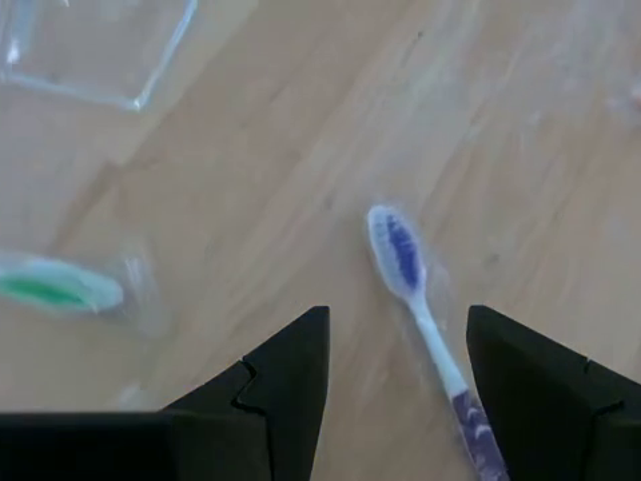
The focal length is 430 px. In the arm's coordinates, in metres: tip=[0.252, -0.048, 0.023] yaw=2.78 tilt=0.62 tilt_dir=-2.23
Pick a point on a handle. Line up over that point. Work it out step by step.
Handle: at (480, 440)
Where the gripper would land: (367, 327)
Gap right in the image ≈ 0.036 m
Gap up in the image ≈ -0.035 m
Image right, in the arm's axes = (cos(yaw), sin(yaw)) = (cos(2.78), sin(2.78)) = (-0.935, 0.354)
Image up, in the arm's axes = (-sin(yaw), cos(yaw)) = (-0.354, -0.935)
Move = gap right * image right + gap up * image up = 0.036 * (-0.935, 0.354) + (-0.035) * (-0.354, -0.935) = (-0.021, 0.045) m
Goal = tip + move = (0.252, -0.048) + (-0.021, 0.045) = (0.231, -0.003) m
Length of the move = sqrt((-0.021)^2 + 0.045^2) = 0.050 m
Lined up before the move (within 0.02 m)? 0.050 >= 0.02, so no
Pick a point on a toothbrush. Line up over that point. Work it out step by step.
Toothbrush: at (43, 282)
Where the gripper would land: (367, 327)
Gap right in the image ≈ -0.098 m
Gap up in the image ≈ 0.012 m
Image right, in the arm's axes = (cos(yaw), sin(yaw)) = (cos(2.78), sin(2.78)) = (-0.935, 0.354)
Image up, in the arm's axes = (-sin(yaw), cos(yaw)) = (-0.354, -0.935)
Move = gap right * image right + gap up * image up = -0.098 * (-0.935, 0.354) + 0.012 * (-0.354, -0.935) = (0.087, -0.046) m
Goal = tip + move = (0.252, -0.048) + (0.087, -0.046) = (0.339, -0.094) m
Length of the move = sqrt(0.087^2 + (-0.046)^2) = 0.098 m
Lined up before the move (within 0.02 m)? 0.098 >= 0.02, so no
